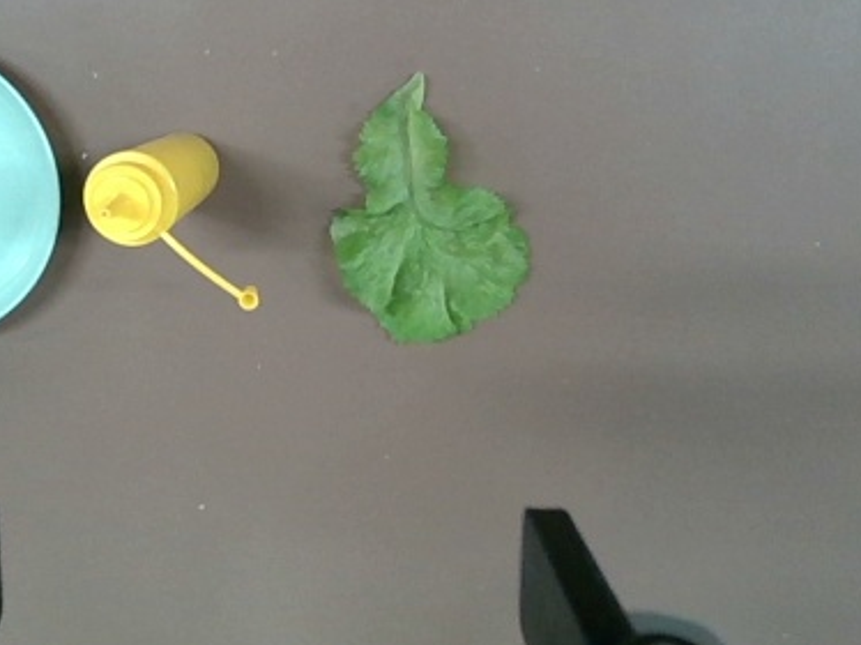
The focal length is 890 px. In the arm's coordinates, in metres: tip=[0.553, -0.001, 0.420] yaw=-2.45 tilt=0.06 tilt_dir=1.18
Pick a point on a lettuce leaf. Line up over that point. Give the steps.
Lettuce leaf: pixel (424, 238)
Where the gripper would land: (337, 203)
Offset right in the image ≈ 0.057 m
Offset up in the image ≈ -0.021 m
Image right, in the arm's axes = (cos(yaw), sin(yaw)) = (cos(-2.45), sin(-2.45)) = (-0.770, -0.638)
Image up, in the arm's axes = (-sin(yaw), cos(yaw)) = (0.638, -0.770)
Move = offset right * image right + offset up * image up = 0.057 * (-0.770, -0.638) + (-0.021) * (0.638, -0.770) = (-0.057, -0.020) m
Goal = tip + move = (0.553, -0.001) + (-0.057, -0.020) = (0.496, -0.021) m
Distance to move = sqrt((-0.057)^2 + (-0.020)^2) = 0.060 m
Lined up already (within 0.02 m)? 0.060 >= 0.02, so no
